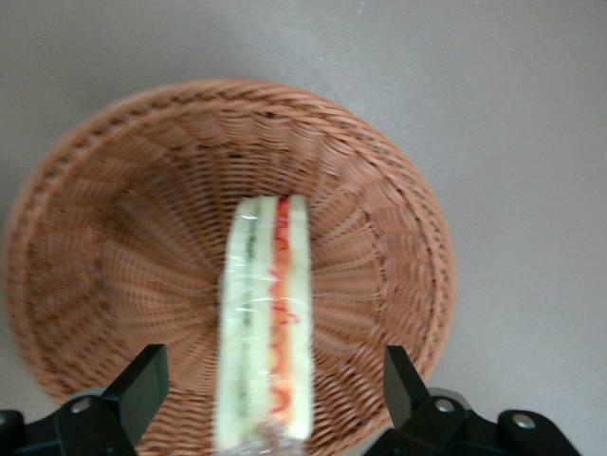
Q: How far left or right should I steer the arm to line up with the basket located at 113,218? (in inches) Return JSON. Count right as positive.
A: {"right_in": -4.8}
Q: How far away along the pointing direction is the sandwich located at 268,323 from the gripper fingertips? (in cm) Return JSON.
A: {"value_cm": 4.0}
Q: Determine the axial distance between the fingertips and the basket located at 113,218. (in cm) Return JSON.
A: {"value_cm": 10.3}
